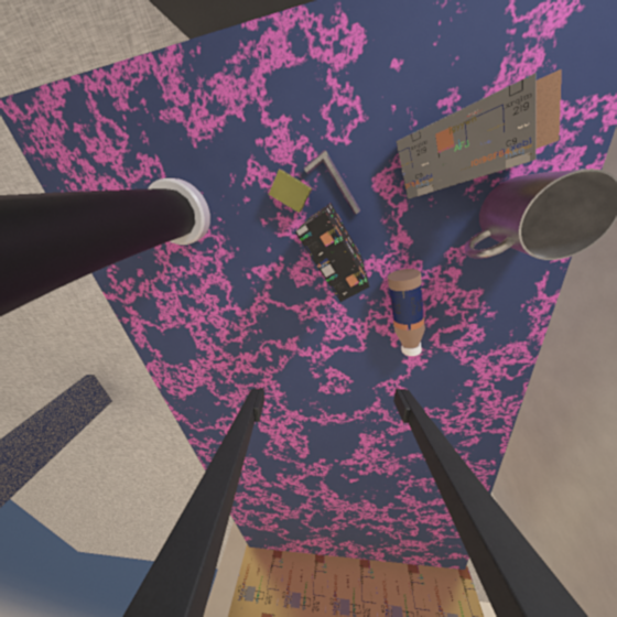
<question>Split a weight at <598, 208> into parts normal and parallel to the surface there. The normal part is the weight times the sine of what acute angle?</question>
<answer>~1 deg</answer>
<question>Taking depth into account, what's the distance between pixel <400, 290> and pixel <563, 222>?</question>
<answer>~19.3 cm</answer>
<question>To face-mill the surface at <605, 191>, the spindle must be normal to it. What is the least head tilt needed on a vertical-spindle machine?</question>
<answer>~90 deg</answer>
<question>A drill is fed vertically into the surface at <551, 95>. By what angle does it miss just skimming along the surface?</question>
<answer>~90 deg</answer>
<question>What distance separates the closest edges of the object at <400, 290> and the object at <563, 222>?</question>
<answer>~5.6 cm</answer>
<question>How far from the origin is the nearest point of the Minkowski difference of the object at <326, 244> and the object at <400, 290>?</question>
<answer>~4.5 cm</answer>
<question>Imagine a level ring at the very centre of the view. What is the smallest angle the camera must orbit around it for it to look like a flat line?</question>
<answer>~62 deg</answer>
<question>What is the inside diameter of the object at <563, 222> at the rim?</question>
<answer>~8.0 cm</answer>
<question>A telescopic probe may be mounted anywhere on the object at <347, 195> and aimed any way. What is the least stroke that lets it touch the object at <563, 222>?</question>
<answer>~14.2 cm</answer>
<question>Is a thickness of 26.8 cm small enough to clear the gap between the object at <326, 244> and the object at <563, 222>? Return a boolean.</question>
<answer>False</answer>
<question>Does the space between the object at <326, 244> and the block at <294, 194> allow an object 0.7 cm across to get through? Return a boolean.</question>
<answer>True</answer>
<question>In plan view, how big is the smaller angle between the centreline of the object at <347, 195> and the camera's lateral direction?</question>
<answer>~54 deg</answer>
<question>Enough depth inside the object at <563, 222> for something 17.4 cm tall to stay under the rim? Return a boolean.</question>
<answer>False</answer>
